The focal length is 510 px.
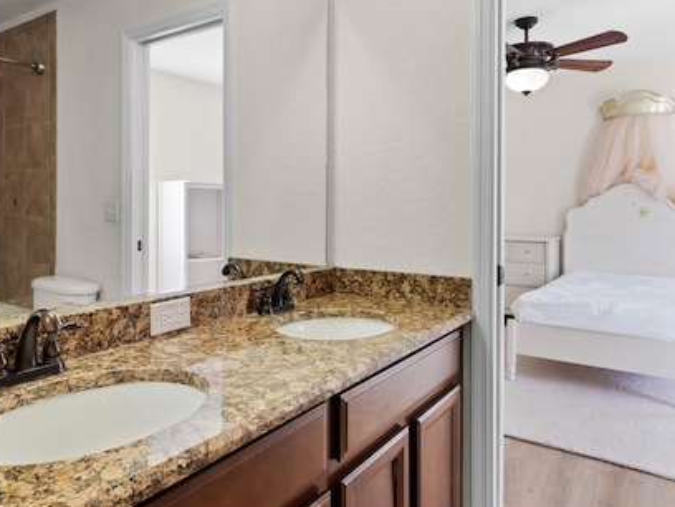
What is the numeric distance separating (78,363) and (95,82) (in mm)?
690

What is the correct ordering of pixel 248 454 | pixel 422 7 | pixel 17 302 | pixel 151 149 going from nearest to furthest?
pixel 248 454 < pixel 17 302 < pixel 151 149 < pixel 422 7

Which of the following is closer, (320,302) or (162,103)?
(162,103)

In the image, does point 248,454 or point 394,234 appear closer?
point 248,454

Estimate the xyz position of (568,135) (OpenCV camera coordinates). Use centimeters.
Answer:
(230, -119, 513)

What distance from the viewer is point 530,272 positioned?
200 inches

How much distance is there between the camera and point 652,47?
4299 millimetres

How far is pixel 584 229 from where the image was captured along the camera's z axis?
5027 mm

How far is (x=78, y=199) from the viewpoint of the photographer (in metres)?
1.26

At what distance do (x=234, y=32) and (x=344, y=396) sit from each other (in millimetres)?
1301

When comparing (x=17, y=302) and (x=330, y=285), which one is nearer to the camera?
(x=17, y=302)

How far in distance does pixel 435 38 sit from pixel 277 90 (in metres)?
0.63

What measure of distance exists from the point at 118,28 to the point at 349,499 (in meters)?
1.30

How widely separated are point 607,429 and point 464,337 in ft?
5.24

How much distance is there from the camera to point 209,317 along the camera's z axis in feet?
5.24

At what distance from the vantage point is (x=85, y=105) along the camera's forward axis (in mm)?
1246

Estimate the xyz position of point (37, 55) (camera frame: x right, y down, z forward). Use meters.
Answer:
(-0.68, -0.45, 1.11)

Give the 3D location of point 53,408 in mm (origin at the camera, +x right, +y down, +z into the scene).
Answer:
(-553, 298, 1007)

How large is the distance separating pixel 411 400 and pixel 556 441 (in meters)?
1.67

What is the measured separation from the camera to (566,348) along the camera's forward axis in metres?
3.47

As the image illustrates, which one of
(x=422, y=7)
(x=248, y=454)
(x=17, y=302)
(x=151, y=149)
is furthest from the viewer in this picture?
(x=422, y=7)

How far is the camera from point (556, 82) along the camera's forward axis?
5121 mm

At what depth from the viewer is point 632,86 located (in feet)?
15.9
